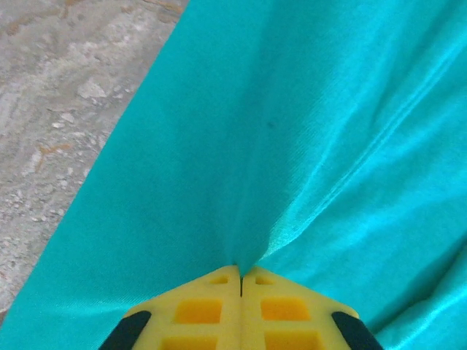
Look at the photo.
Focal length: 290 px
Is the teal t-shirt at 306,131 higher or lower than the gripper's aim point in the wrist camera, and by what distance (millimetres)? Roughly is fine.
up: 42 mm

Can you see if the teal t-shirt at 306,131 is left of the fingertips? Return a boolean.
false

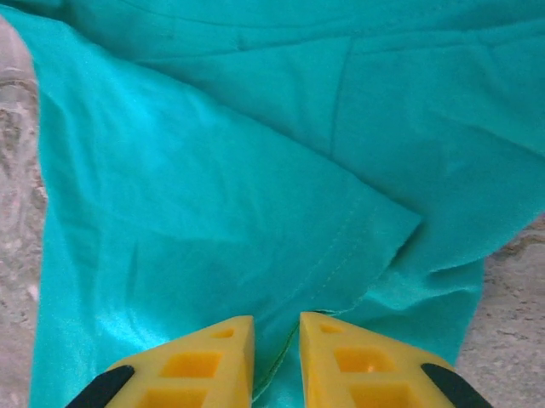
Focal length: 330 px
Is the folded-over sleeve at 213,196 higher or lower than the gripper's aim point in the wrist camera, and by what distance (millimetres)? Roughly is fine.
up: 17 mm

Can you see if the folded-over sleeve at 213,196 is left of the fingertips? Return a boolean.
true

